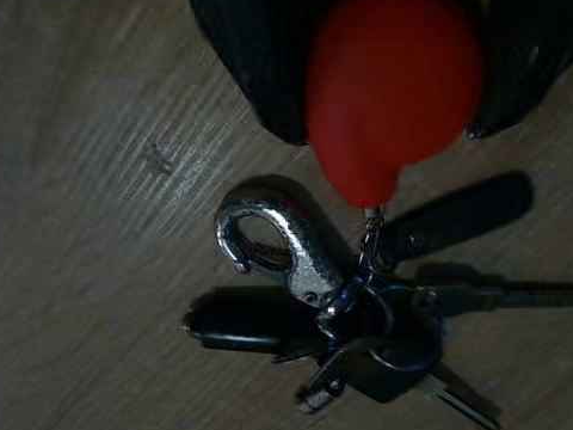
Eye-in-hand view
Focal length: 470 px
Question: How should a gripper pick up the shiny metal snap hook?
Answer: Pinch its curved body gently but firmly

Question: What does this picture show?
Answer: A bunch of keys with a metal snap hook and a red attachment lies on a wood-grain surface, with dark gripper fingers at the top edge.

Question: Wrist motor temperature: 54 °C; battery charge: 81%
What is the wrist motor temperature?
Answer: 54 °C

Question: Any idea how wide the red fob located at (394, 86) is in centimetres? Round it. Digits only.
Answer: 4

